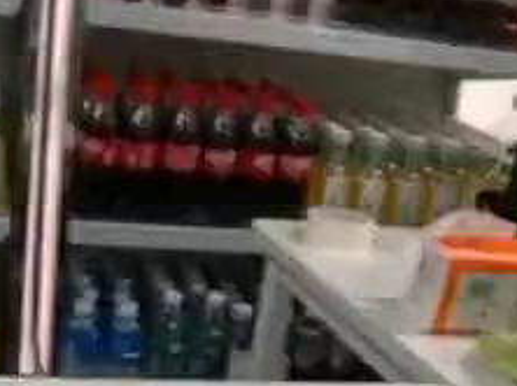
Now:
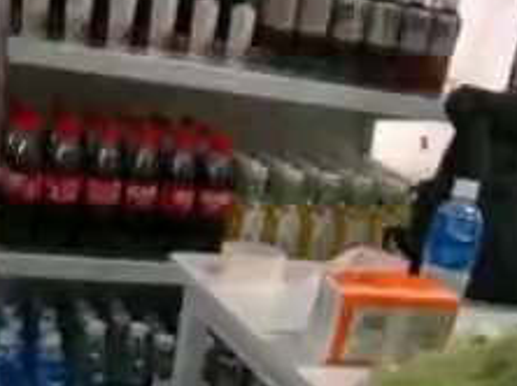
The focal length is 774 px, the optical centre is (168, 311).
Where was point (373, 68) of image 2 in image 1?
[465, 23]
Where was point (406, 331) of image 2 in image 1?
[516, 298]
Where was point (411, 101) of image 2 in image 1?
[505, 57]
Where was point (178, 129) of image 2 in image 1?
[256, 91]
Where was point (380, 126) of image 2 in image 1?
[468, 86]
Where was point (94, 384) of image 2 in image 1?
[170, 354]
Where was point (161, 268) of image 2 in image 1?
[241, 236]
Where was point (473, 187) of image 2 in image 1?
out of view
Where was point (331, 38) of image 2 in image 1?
out of view
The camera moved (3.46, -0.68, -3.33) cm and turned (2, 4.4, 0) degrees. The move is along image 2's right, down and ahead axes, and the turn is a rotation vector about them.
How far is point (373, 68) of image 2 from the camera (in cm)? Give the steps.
Same point in image 1: (465, 23)
Lens distortion: small
Corrected for the turn = (465, 23) rotated by (-2, -4.4, 0) degrees = (396, 60)
Shift in x = 396 − 373 = 23 px
Pixels from centre = 396 − 168 = 228 px
Depth = (focal length × move right − pixels from centre × move ahead) ÷ shift = (774 × 3.46 − 228 × (-3.33)) ÷ 23 = (2678.04 − (-759.24)) ÷ 23 = 3437.28 ÷ 23 = 149.4 cm
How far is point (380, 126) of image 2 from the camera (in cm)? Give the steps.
Same point in image 1: (468, 86)
Lens distortion: small
Corrected for the turn = (468, 86) rotated by (-2, -4.4, 0) degrees = (399, 120)
Shift in x = 399 − 380 = 19 px
Pixels from centre = 399 − 168 = 231 px
Depth = (focal length × move right − pixels from centre × move ahead) ÷ shift = (774 × 3.46 − 231 × (-3.33)) ÷ 19 = (2678.04 − (-769.23)) ÷ 19 = 3447.27 ÷ 19 = 181.4 cm
